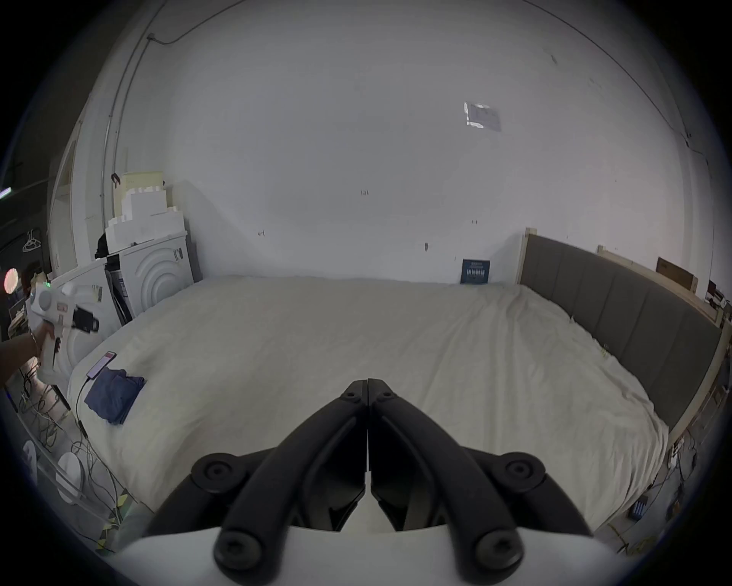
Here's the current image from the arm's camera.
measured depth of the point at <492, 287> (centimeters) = 102.4
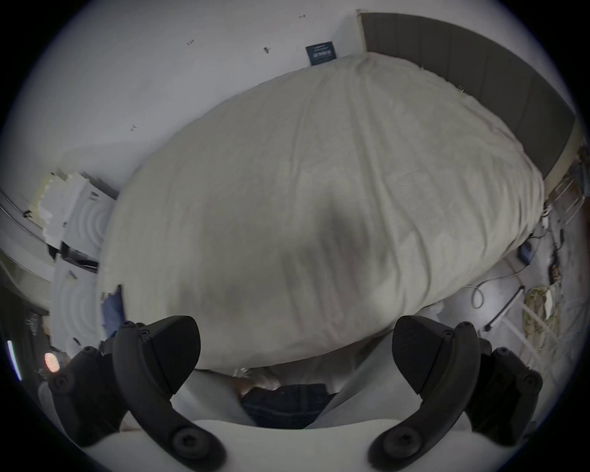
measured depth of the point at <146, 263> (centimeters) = 39.8
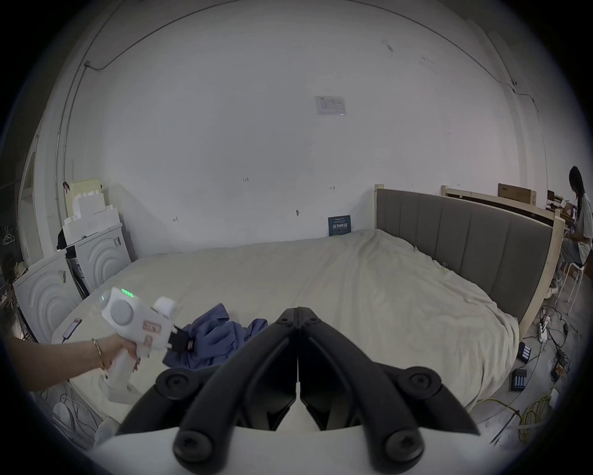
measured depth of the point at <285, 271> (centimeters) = 77.8
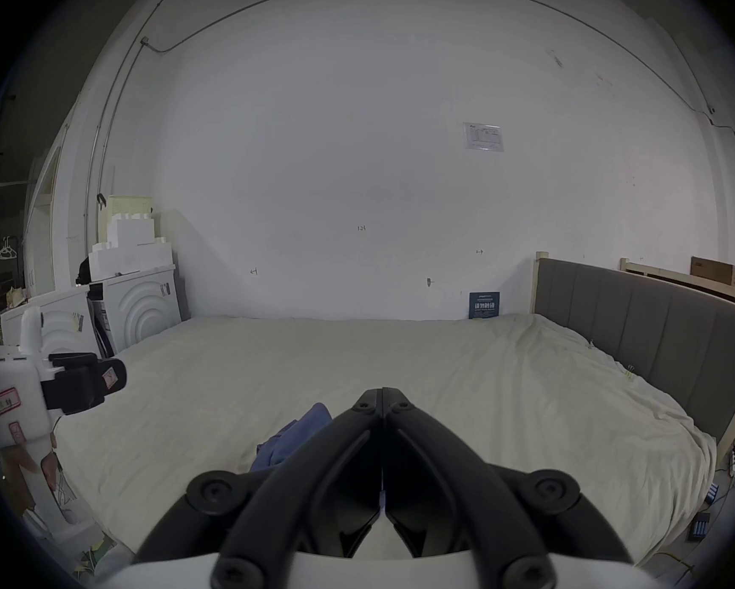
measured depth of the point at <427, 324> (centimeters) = 109.9
